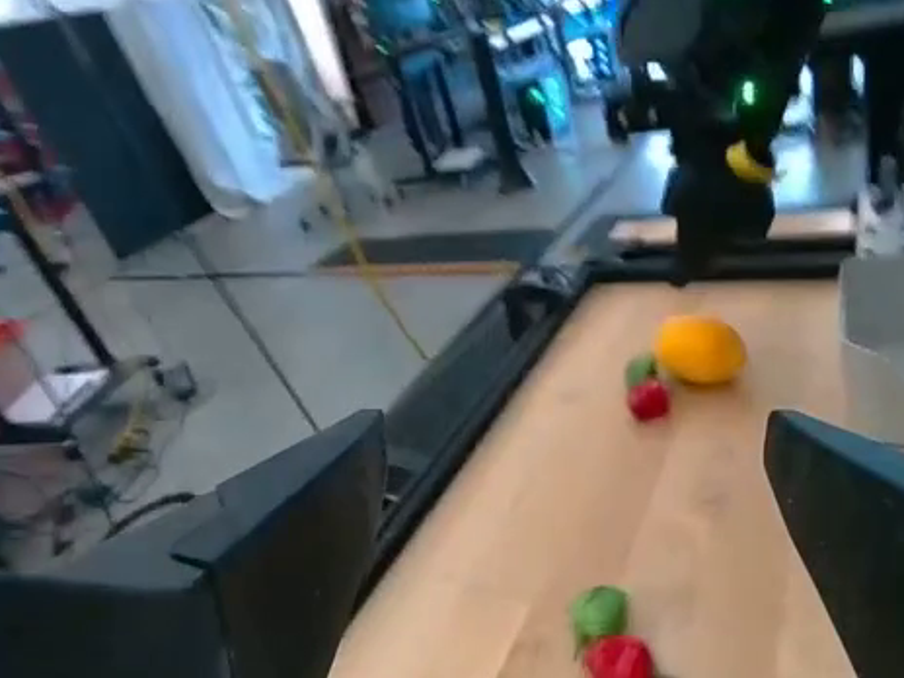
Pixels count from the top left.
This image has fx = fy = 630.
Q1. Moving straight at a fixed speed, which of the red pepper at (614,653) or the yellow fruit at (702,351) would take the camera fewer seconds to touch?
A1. the red pepper

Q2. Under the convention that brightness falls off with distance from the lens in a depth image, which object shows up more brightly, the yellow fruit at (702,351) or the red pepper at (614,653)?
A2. the red pepper

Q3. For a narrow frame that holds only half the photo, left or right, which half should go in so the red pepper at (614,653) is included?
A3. right

